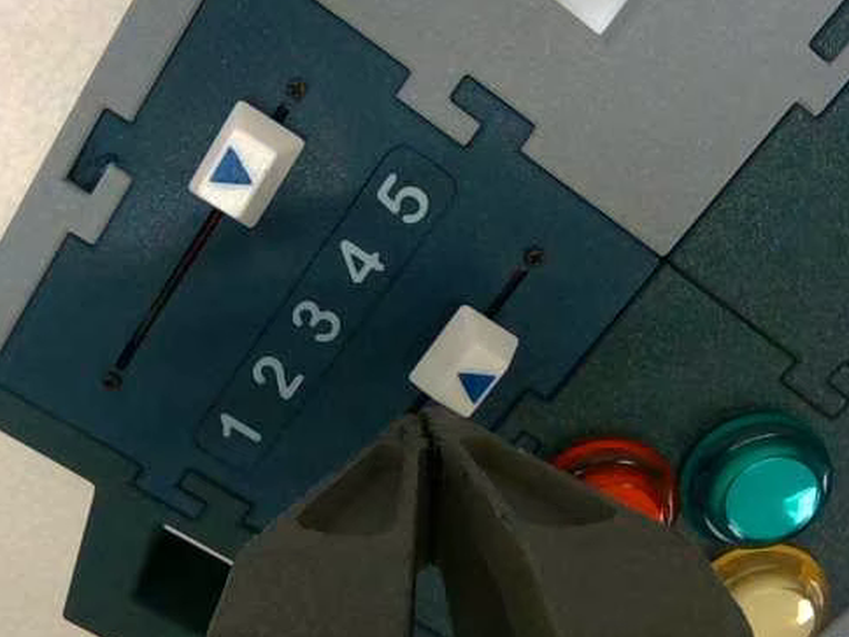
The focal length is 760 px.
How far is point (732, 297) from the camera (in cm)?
15.2
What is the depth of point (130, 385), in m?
0.158
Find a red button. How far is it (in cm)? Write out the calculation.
Pixel: (620, 465)
Opposite edges: (579, 443), (678, 500)
Size in the image = sqrt((678 - 579)^2 + (500 - 443)^2) = 114 px
Real size ≈ 2.5 cm
Distance = focal length * real size / size in the image = 760 * 2.5 / 114 = 16.7 cm
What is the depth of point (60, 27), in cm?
21.8
